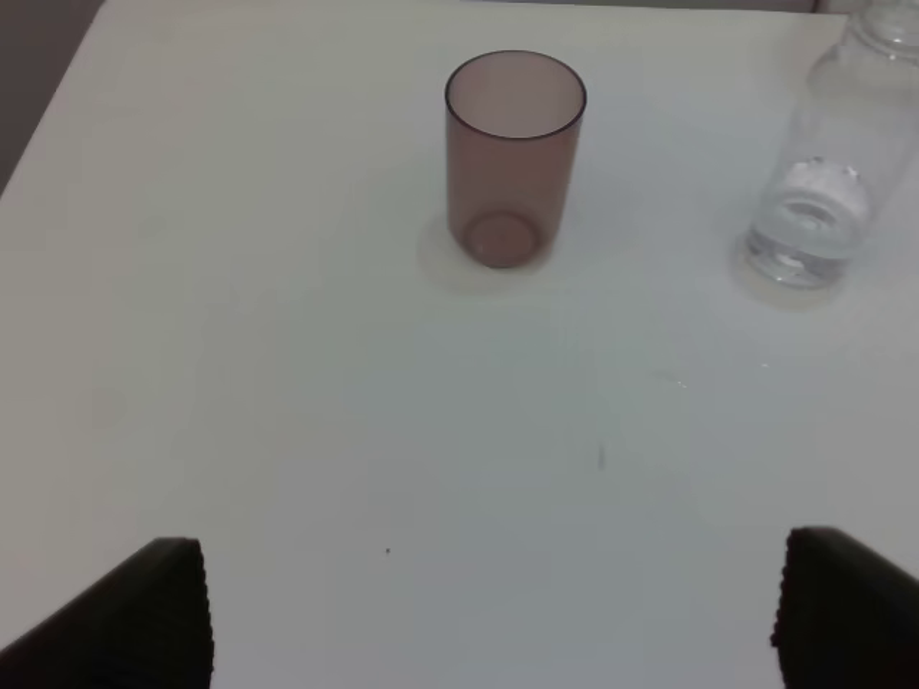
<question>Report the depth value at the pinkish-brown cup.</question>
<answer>Estimated at 15.5 in.</answer>
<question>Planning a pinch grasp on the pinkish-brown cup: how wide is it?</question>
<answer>I'd say 2.3 in.</answer>
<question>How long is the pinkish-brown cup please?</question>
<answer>Around 4.2 in, longest side.</answer>
